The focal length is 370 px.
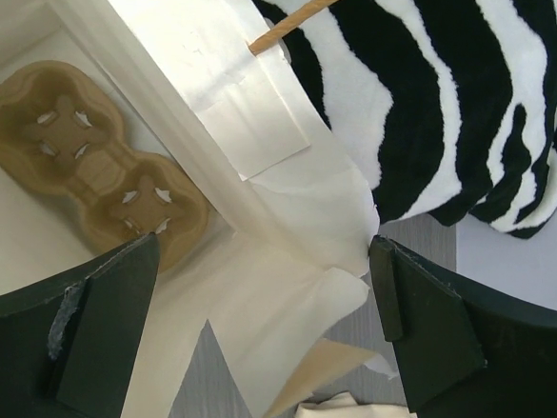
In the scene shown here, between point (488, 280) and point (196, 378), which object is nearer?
point (196, 378)

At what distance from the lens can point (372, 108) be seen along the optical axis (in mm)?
297

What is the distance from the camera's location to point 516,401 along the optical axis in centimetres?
6.8

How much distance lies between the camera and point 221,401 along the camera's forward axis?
0.437 meters

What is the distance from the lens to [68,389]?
0.085 metres

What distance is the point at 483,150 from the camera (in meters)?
0.323

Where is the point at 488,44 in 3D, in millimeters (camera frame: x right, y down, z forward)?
(170, -133, 299)

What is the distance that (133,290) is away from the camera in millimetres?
124

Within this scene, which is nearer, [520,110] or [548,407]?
[548,407]

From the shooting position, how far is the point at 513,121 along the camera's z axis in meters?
0.325

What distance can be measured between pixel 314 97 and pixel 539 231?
30.7cm

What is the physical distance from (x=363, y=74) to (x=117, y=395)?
0.874ft

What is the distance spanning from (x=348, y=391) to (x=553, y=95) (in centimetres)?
40.8

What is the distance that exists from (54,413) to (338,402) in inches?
18.03

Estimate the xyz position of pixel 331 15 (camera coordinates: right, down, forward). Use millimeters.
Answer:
(41, -150, 285)

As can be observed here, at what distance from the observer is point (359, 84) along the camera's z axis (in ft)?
0.959

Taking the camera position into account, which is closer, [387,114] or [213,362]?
[387,114]

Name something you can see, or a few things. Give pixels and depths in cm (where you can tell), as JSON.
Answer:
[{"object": "brown moulded-pulp two-cup carrier", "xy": [89, 160]}, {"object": "black-and-white zebra-striped plush cloth", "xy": [461, 89], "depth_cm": 30.0}]
